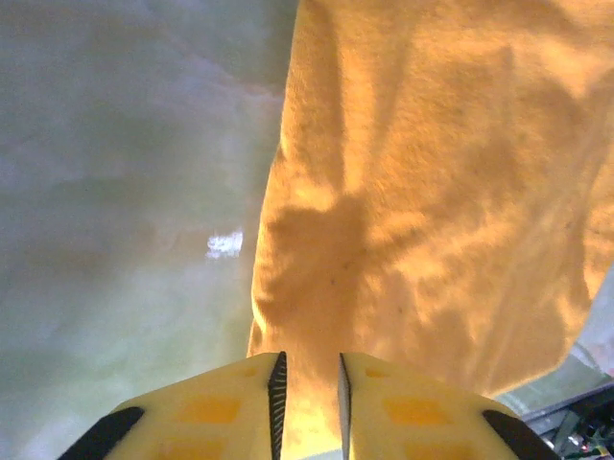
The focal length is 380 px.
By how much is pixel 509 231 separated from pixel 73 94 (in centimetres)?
15.5

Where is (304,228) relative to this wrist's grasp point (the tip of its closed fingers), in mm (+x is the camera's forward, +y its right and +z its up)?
(20, -2, 30)

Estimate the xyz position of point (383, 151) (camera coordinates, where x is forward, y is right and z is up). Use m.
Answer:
(0.116, 0.023, 0.024)

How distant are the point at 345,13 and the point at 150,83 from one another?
5.4 cm

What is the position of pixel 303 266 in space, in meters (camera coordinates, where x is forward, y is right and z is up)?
(0.118, -0.001, -0.012)

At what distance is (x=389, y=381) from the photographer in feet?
0.242

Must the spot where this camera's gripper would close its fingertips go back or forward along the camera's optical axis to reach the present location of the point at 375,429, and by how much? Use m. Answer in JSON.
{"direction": "back", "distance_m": 0.036}

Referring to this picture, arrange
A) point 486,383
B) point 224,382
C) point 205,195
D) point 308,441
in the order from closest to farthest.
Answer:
point 224,382 < point 205,195 < point 308,441 < point 486,383

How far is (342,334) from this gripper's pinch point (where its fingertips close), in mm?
38

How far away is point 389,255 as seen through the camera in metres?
0.128

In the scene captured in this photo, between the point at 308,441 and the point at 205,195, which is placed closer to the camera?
the point at 205,195

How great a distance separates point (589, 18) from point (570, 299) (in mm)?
151

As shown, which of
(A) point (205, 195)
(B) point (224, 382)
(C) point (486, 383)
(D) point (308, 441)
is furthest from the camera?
(C) point (486, 383)

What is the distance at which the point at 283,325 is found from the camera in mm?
121

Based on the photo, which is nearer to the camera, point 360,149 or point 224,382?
point 224,382

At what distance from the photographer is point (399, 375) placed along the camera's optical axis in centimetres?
7.6

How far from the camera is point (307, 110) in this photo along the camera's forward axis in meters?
0.105

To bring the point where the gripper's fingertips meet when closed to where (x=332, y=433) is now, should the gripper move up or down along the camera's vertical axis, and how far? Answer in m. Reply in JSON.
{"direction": "down", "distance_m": 0.048}

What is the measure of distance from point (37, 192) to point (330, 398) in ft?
0.365

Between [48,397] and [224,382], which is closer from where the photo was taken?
[224,382]

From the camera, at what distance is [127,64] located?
84 mm

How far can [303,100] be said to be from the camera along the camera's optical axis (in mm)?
104

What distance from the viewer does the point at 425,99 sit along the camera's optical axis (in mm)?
118

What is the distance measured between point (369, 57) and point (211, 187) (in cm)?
5.8

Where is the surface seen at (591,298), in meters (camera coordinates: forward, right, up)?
(0.226, 0.172, -0.042)

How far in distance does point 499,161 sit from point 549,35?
4.6 centimetres

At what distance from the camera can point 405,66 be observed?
11.3 centimetres
